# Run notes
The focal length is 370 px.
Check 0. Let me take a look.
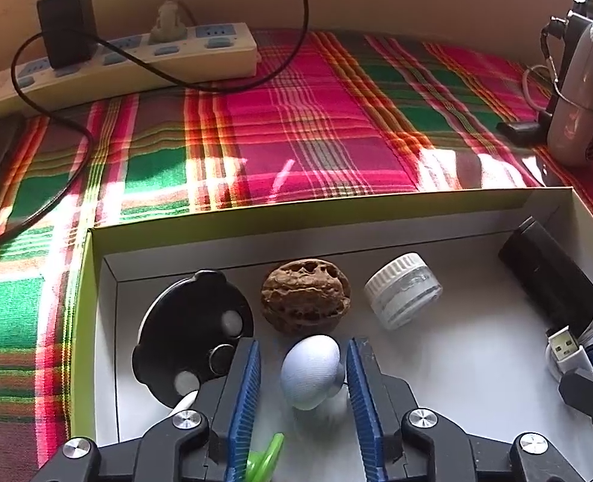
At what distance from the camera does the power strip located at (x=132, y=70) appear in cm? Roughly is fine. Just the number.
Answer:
24
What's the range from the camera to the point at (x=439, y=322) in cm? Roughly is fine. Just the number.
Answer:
15
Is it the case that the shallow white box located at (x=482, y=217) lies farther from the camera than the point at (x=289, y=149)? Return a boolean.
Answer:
false
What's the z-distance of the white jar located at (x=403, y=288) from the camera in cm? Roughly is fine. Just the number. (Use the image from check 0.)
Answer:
13
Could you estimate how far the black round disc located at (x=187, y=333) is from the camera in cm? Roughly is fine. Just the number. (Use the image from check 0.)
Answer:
11
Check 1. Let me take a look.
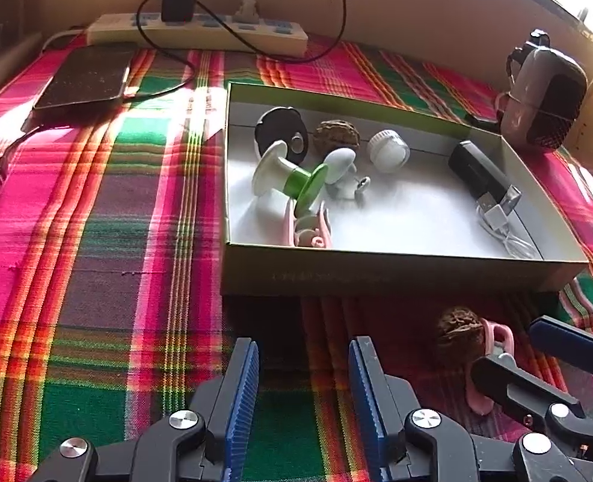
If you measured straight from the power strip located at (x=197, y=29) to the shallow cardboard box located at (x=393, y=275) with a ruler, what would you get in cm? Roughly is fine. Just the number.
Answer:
35
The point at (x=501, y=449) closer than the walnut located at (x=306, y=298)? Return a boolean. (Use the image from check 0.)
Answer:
true
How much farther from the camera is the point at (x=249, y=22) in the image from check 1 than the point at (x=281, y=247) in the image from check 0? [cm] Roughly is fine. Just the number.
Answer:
24
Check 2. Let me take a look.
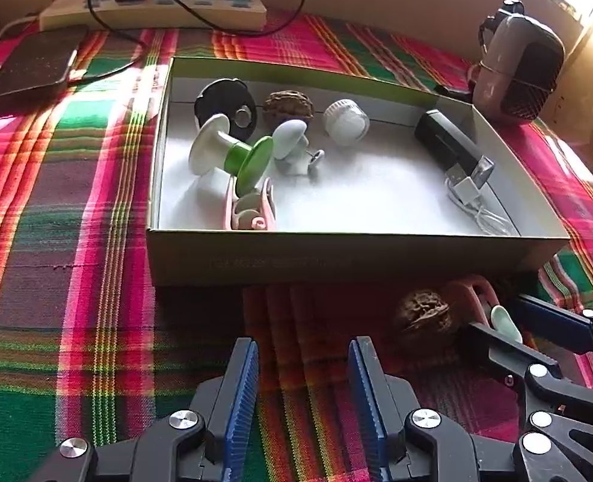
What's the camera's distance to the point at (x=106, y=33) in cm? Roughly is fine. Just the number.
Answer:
31
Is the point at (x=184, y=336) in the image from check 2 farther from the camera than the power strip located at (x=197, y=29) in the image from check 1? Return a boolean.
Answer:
false
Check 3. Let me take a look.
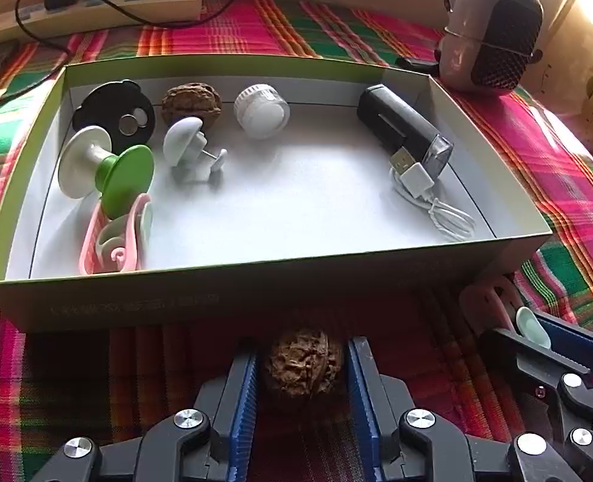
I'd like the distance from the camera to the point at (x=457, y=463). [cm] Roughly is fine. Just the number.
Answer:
6
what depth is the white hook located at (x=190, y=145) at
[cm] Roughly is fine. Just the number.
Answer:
17
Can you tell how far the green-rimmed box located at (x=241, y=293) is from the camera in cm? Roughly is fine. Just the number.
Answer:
12
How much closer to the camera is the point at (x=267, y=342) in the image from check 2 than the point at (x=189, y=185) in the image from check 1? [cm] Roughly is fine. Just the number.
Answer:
7
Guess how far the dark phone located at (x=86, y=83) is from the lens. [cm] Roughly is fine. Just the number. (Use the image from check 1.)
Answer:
25
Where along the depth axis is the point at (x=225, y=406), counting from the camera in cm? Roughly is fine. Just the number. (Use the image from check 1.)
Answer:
8
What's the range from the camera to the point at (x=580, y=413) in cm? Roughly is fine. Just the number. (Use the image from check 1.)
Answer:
9
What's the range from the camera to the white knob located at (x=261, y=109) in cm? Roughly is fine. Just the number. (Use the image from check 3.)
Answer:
19
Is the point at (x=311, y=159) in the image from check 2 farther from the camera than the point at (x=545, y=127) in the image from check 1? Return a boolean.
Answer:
false
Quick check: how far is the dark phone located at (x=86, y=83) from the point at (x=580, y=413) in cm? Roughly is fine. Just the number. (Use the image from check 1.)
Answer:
37
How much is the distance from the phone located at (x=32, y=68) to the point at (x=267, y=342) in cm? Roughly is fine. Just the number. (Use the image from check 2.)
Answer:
28
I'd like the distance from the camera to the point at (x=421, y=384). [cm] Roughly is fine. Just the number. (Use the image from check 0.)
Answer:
13
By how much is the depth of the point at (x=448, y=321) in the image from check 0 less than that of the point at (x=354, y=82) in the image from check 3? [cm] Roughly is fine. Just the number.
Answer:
8
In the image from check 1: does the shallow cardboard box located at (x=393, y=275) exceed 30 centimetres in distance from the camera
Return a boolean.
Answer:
false
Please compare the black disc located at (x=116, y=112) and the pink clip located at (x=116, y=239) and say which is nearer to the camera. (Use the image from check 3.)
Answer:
pink clip
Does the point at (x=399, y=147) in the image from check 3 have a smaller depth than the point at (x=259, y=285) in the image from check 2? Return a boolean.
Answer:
false
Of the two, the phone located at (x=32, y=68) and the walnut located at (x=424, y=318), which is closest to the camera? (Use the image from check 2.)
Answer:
walnut
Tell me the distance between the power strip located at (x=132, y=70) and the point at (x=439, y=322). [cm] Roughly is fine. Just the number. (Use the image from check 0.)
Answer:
26
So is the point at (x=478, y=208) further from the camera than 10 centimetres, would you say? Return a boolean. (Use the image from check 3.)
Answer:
true
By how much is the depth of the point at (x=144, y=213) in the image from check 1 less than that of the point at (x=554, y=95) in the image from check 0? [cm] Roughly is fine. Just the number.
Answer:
5
